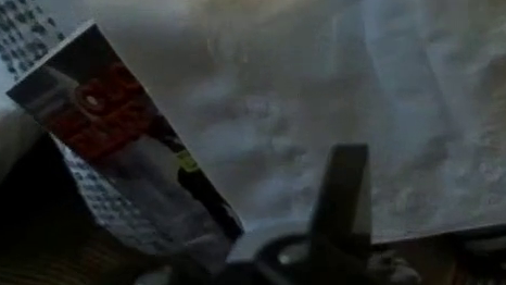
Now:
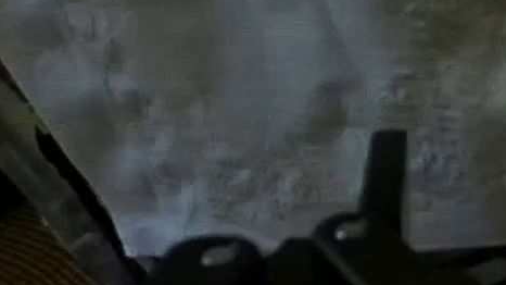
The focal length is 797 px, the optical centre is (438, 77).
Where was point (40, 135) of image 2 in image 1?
[183, 173]
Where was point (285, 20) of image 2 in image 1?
[410, 100]
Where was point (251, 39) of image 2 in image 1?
[384, 111]
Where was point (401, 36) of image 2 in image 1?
[488, 107]
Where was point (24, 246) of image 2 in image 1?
[47, 241]
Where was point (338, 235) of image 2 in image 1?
on the gripper
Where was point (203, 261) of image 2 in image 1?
on the gripper
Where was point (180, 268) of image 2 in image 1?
on the gripper
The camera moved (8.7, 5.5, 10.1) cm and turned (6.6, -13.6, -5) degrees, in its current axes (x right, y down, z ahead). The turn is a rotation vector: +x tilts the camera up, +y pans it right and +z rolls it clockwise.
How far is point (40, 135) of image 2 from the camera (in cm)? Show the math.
Match in image 1: (183, 173)
Lens distortion: small
With the camera's turn undone = (183, 173) rotated by (-6.6, 13.6, 5) degrees = (366, 247)
Disparity in x = 366 - 40 = 326 px
Pixels from centre = 366 - 438 = -72 px
Depth = (focal length × move right - pixels from centre × move ahead) / disparity = (797 × 8.7 - (-72) × 10.1) / 326 = (6933.9 - (-727.2)) / 326 = 7661.1 / 326 = 23.5 cm
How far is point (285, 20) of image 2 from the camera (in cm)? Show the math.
Match in image 1: (410, 100)
Lens distortion: small
With the camera's turn undone = (410, 100) rotated by (-6.6, 13.6, 5) degrees = (596, 200)
Disparity in x = 596 - 285 = 311 px
Pixels from centre = 596 - 438 = 158 px
Depth = (focal length × move right - pixels from centre × move ahead) / disparity = (797 × 8.7 - 158 × 10.1) / 311 = (6933.9 - 1595.8) / 311 = 5338.1 / 311 = 17.2 cm
